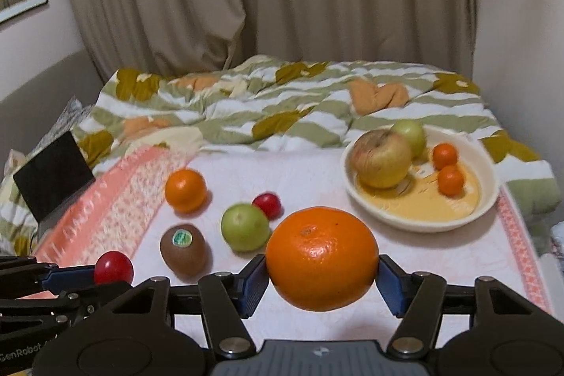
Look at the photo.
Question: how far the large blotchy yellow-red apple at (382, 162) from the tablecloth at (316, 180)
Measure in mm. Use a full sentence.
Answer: The distance of the large blotchy yellow-red apple at (382, 162) from the tablecloth at (316, 180) is about 103 mm.

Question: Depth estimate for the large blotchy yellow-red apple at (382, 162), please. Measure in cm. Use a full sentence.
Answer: Seen from the camera, the large blotchy yellow-red apple at (382, 162) lies at a depth of 32.2 cm.

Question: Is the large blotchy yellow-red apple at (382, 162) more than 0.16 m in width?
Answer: No

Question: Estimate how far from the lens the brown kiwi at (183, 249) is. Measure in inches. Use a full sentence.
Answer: Along the camera's viewing axis, the brown kiwi at (183, 249) is 10.8 in out.

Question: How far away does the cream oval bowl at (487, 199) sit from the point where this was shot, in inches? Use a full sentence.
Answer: In this image, the depth of the cream oval bowl at (487, 199) is roughly 12.0 in.

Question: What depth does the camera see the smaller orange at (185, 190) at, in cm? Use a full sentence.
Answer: The depth of the smaller orange at (185, 190) is 34.6 cm.

